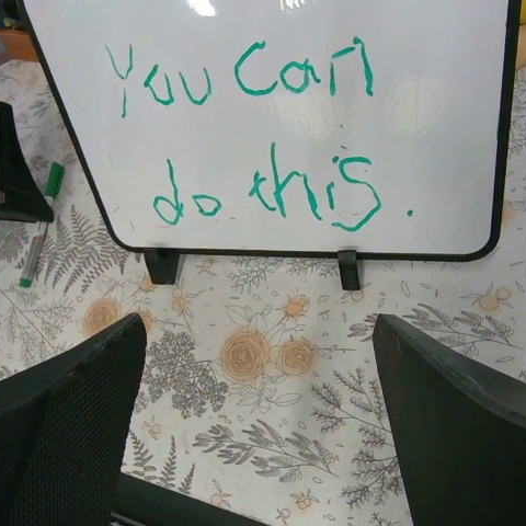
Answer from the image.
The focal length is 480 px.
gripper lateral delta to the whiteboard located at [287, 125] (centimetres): right: 1.5
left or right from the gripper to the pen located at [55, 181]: left
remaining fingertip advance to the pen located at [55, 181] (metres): 0.315
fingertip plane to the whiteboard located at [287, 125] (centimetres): 17.7
